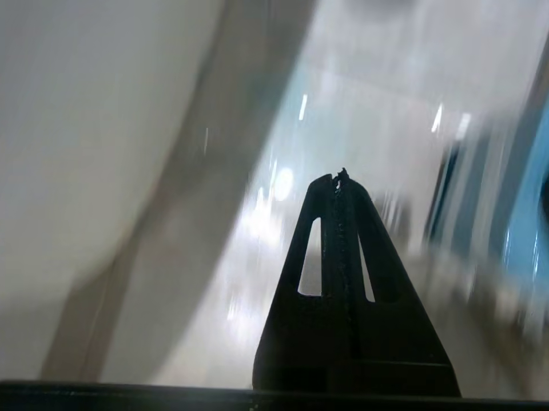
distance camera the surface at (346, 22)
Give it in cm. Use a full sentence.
Looking through the camera, the surface at (346, 22) is about 33.4 cm away.
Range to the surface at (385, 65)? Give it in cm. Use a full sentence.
Looking through the camera, the surface at (385, 65) is about 33.0 cm away.
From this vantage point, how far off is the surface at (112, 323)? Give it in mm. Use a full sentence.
The distance from the camera to the surface at (112, 323) is 365 mm.
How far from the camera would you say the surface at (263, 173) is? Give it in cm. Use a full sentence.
Along the camera's viewing axis, the surface at (263, 173) is 34.3 cm out.
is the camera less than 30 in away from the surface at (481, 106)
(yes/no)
Yes
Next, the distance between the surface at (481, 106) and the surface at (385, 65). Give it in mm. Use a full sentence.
As the crow flies, the surface at (481, 106) to the surface at (385, 65) is 95 mm.
